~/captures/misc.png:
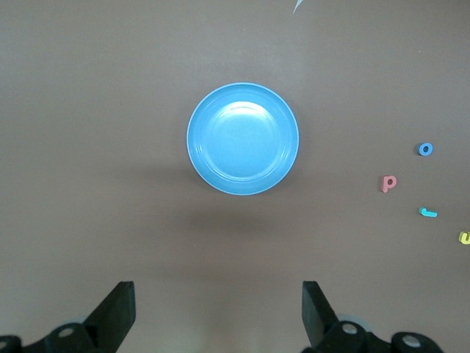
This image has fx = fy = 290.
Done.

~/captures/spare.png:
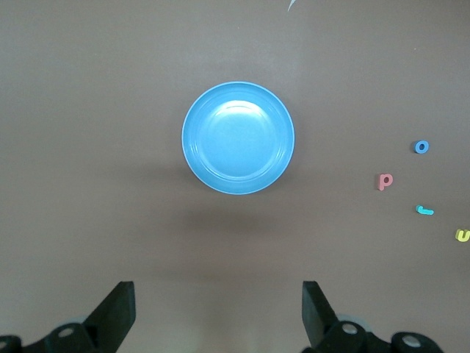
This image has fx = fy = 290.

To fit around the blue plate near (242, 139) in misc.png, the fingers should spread 199 mm.
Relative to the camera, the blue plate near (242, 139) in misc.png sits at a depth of 520 mm.
